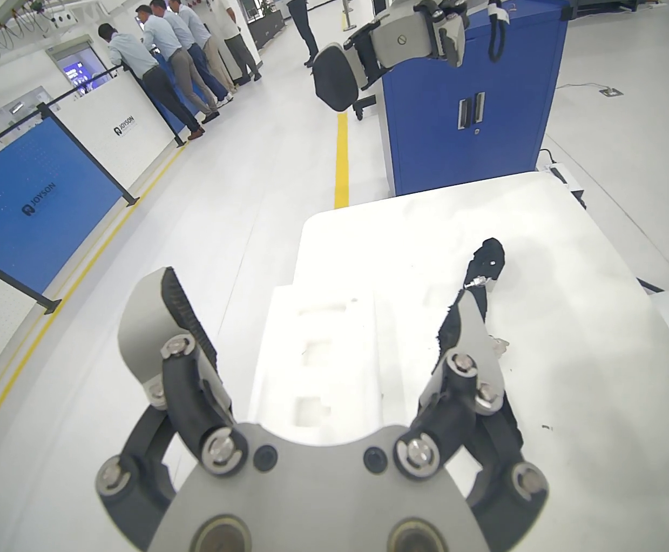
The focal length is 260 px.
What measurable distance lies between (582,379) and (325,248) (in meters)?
0.498

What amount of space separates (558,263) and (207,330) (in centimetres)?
145.3

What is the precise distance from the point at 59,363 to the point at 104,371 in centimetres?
53.2

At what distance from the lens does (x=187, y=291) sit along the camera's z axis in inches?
63.40

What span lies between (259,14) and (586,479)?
7738 millimetres

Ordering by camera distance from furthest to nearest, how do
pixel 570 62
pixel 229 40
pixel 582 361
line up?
pixel 229 40 > pixel 570 62 > pixel 582 361

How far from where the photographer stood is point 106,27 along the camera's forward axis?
2601 mm

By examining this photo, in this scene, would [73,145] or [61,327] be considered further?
[73,145]

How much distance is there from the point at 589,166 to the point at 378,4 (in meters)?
2.243

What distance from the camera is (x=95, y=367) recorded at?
1405mm

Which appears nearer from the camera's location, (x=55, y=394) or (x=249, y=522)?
(x=249, y=522)

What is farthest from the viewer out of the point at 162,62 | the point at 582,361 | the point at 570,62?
the point at 162,62

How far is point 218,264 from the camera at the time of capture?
5.545 ft

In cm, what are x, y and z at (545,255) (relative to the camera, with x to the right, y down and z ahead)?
(37.3, -3.6, 45.8)

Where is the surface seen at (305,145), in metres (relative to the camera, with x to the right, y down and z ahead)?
(-0.270, -1.240, 2.417)

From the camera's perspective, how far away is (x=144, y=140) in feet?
10.056

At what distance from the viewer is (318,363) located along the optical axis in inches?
16.13

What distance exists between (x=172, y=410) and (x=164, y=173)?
399.0 cm

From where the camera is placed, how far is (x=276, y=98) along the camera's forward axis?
3.658 m

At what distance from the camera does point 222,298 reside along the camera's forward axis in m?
1.487

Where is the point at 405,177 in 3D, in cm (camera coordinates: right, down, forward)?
(32.9, -45.5, 120.1)

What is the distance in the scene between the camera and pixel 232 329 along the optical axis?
1.328 metres

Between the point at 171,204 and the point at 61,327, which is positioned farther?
the point at 171,204
